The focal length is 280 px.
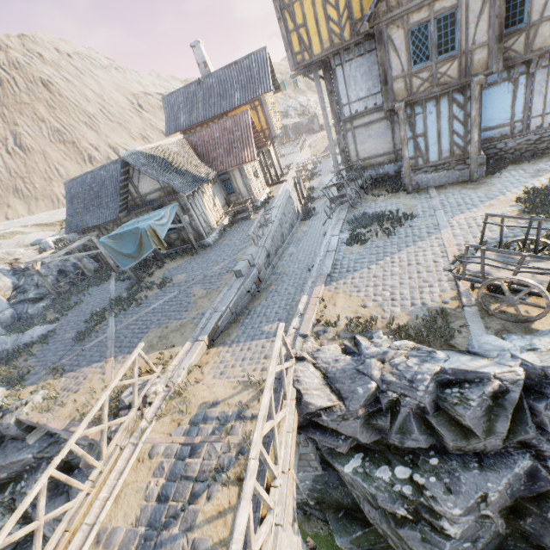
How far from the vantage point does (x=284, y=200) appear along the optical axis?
2057 centimetres

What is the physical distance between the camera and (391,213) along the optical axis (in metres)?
12.4

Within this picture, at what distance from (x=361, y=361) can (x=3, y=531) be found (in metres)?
6.99

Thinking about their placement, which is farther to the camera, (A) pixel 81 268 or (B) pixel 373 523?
(A) pixel 81 268

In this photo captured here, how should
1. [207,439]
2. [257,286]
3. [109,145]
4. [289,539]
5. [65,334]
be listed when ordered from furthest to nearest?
[109,145] → [65,334] → [257,286] → [207,439] → [289,539]

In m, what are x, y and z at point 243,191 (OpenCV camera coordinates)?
(-2.38, -6.26, 20.66)

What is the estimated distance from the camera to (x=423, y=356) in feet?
19.5

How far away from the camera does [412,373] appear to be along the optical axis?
5731 mm

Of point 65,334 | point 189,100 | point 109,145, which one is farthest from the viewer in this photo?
point 109,145

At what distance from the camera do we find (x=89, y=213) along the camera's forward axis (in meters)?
18.6

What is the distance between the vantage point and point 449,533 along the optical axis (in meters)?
5.94

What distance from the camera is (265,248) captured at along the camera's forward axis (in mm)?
14298

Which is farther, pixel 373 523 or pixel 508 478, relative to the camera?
pixel 373 523

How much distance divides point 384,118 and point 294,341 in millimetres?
13224

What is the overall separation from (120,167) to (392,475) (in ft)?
58.5

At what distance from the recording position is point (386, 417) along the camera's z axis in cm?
593

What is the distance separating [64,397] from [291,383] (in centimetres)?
824

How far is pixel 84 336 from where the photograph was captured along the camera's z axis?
41.0 ft

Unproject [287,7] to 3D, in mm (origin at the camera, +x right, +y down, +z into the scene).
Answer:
(601, -12399, 12778)

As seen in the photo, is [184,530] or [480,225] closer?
[184,530]

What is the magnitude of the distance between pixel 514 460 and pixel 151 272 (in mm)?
17379

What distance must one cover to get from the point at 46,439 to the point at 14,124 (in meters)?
87.4

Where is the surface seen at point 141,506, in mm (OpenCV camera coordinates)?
(-2585, 4489, 5329)
